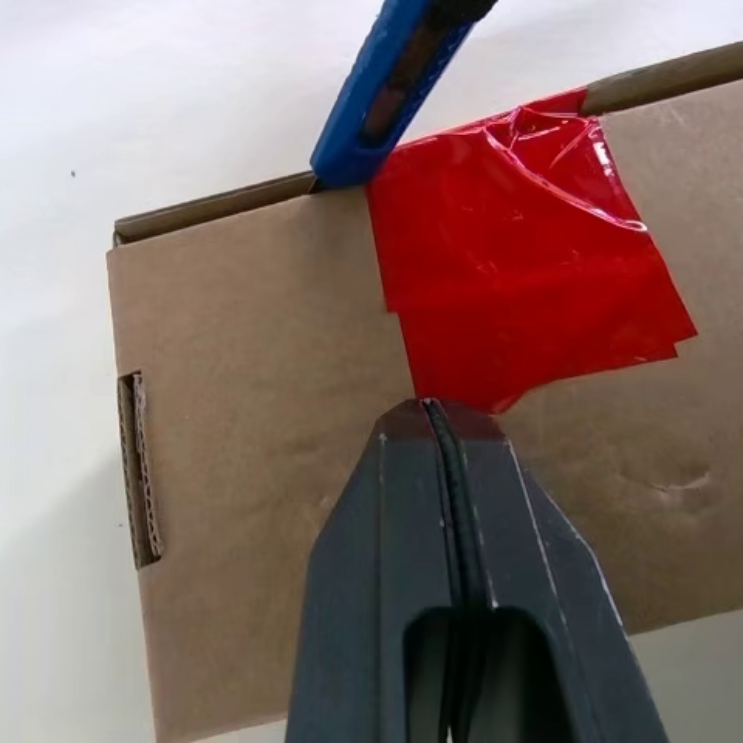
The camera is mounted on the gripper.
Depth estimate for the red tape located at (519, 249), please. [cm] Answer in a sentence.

Relative to the camera, the red tape located at (519, 249) sits at a depth of 11.0 centimetres.

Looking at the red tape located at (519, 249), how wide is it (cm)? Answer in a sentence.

The width of the red tape located at (519, 249) is 4.9 centimetres.

